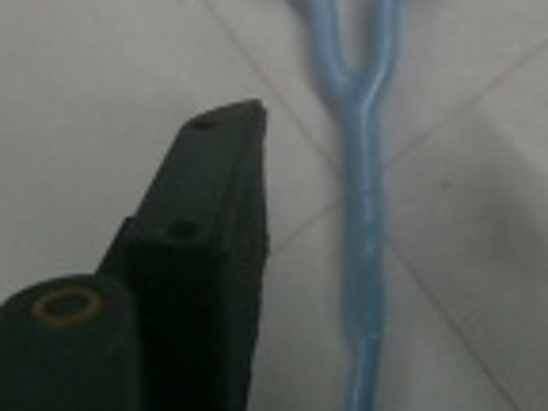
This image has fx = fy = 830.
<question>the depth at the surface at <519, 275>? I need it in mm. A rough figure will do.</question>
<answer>123 mm</answer>
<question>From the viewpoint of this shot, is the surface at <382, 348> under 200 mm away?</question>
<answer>yep</answer>
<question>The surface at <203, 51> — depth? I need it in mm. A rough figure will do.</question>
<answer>129 mm</answer>
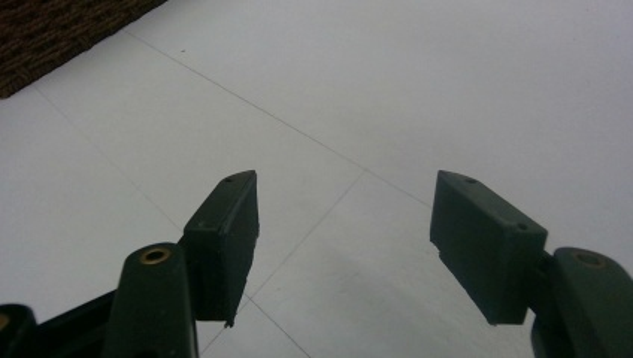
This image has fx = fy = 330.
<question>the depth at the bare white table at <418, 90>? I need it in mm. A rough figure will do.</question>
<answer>214 mm</answer>
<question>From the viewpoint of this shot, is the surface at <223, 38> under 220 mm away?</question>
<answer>nope</answer>
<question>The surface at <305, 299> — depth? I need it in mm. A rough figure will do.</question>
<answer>149 mm</answer>
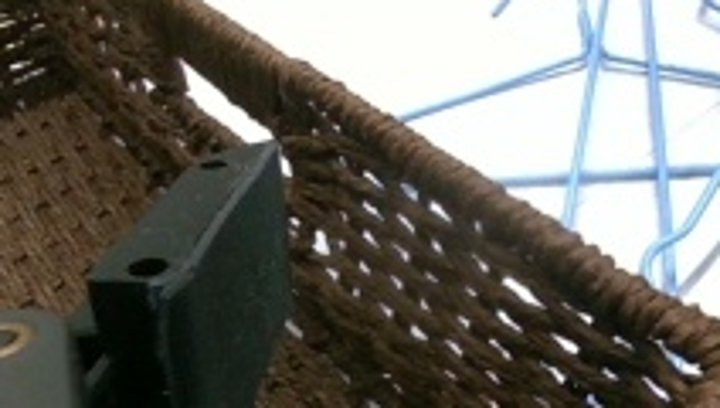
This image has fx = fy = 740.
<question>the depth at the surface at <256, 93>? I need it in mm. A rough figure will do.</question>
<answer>230 mm</answer>
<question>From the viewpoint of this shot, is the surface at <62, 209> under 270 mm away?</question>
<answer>nope</answer>
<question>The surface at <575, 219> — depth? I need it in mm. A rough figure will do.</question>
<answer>312 mm</answer>
